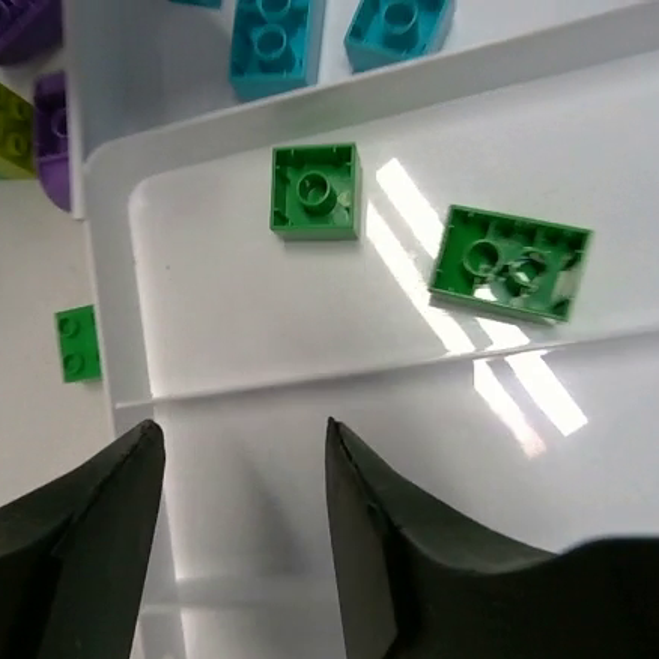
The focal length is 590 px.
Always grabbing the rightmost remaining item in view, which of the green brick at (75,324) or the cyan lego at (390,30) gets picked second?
the green brick
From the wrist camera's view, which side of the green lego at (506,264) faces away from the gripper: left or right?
right
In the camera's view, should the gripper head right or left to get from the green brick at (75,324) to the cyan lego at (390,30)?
right
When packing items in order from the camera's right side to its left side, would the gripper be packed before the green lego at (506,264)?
no
